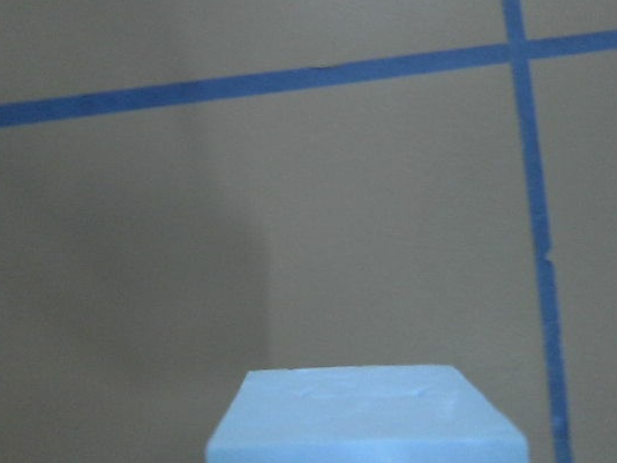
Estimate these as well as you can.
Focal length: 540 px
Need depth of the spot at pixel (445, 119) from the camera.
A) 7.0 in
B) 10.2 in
B) 10.2 in
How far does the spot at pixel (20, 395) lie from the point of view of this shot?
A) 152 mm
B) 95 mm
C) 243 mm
C) 243 mm
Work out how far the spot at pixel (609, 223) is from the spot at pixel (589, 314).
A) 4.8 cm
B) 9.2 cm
A) 4.8 cm
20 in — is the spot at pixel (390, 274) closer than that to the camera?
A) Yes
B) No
A) Yes
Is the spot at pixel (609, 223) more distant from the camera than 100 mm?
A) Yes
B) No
A) Yes
